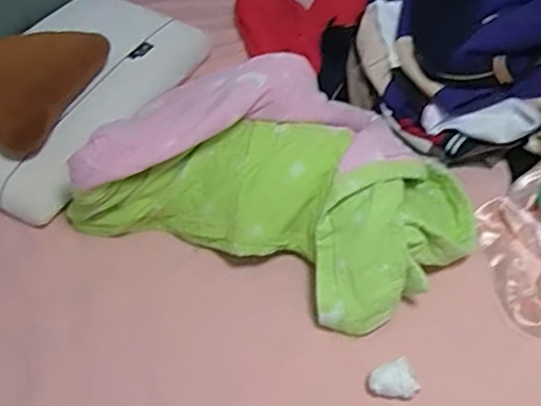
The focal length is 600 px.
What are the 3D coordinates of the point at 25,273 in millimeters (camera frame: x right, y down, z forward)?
(-473, 136, 1140)

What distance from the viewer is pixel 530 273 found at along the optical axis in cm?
118.1

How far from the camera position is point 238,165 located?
1119 millimetres

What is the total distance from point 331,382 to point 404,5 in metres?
0.866

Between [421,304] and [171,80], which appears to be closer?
[421,304]

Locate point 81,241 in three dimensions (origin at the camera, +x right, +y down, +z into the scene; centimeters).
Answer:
(-37.6, 7.7, 118.1)

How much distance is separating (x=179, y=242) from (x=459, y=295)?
21.09 inches

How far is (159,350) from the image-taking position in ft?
3.362

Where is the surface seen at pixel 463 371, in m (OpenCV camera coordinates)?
(0.330, 0.288, 1.052)

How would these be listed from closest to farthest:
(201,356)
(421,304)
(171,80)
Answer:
(201,356) < (421,304) < (171,80)

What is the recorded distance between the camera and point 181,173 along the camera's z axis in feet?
3.687

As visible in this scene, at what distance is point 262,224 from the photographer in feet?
3.681

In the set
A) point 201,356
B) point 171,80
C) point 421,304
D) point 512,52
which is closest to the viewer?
point 201,356

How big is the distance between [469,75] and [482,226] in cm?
31.1

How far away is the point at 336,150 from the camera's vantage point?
1.108m

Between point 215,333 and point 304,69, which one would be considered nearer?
point 215,333

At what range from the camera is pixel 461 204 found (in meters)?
1.253

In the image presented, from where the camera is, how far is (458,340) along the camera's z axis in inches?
42.80

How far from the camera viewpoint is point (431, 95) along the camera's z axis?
1289mm

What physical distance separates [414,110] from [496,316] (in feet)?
1.503

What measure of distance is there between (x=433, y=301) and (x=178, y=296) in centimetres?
47.4

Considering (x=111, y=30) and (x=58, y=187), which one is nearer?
(x=58, y=187)

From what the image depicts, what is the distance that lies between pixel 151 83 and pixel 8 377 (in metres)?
0.730
